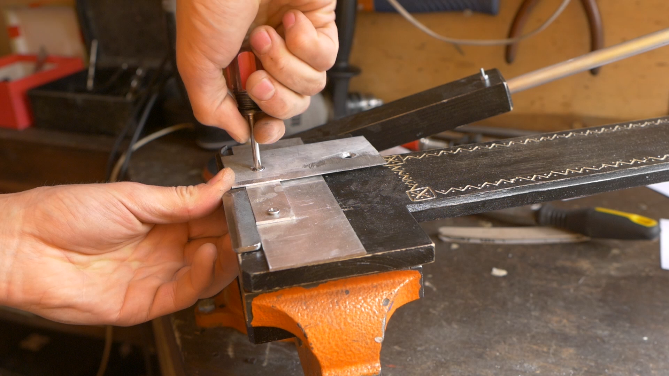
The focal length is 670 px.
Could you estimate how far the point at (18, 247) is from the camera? 21.0 inches
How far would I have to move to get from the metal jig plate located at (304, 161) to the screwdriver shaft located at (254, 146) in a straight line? 1.8 inches
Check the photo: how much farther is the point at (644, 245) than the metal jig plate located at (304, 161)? 6.0 inches
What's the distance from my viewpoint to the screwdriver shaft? 21.5 inches
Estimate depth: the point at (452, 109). 24.5 inches
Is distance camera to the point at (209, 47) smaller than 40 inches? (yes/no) yes
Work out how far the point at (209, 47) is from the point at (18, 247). 9.0 inches
